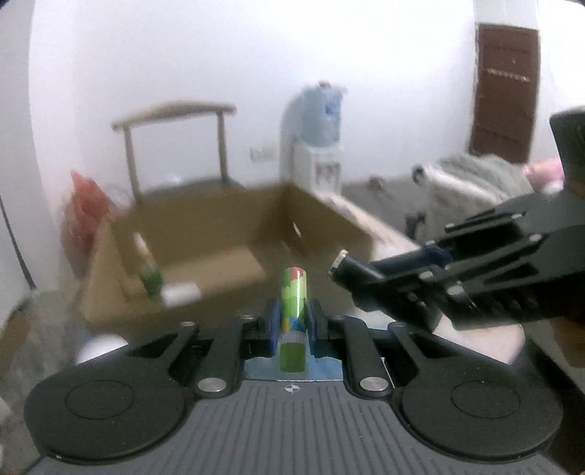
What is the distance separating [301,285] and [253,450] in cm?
12.2

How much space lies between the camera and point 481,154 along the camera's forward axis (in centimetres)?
245.5

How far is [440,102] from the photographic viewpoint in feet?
6.85

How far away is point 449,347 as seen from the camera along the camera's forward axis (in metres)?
0.07

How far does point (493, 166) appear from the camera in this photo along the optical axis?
2.133ft

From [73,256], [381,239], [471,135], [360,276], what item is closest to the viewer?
[360,276]

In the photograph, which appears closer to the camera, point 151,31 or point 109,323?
point 109,323

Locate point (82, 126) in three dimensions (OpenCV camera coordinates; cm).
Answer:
(-119.7, -65.1, 108.8)

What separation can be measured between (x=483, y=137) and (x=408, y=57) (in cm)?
137.8

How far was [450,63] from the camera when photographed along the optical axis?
191.5cm

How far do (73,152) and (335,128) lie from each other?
156.6 centimetres

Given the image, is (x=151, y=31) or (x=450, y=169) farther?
(x=151, y=31)

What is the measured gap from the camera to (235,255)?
1.462 ft

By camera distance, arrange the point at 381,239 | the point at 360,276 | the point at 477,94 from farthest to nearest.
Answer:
the point at 477,94 → the point at 381,239 → the point at 360,276

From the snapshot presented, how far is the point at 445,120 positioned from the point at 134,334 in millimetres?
2898

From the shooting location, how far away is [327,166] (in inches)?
66.58

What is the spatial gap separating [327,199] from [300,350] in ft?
1.84

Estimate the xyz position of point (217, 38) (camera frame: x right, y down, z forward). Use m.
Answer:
(-0.443, -1.155, 1.191)

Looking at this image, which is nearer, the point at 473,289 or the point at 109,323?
the point at 473,289

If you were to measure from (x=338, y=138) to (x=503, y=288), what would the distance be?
175.3cm

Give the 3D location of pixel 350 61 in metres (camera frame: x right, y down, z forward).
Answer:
(0.379, -1.252, 1.570)

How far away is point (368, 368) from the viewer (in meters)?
0.07

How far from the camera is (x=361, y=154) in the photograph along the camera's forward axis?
1980 millimetres
